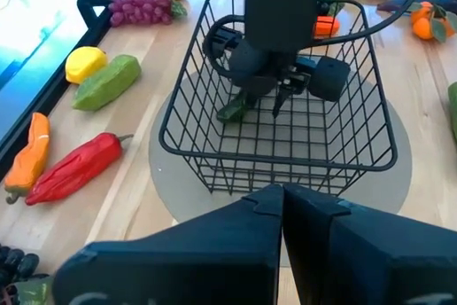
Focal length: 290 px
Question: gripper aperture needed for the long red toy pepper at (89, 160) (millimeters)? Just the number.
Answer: 42

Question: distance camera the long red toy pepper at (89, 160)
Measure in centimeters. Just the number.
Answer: 36.7

